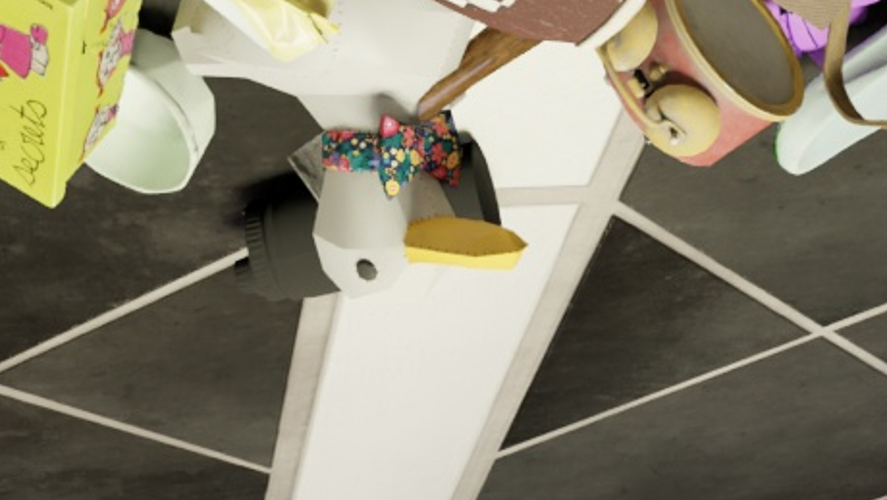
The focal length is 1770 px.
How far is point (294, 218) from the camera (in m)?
1.278
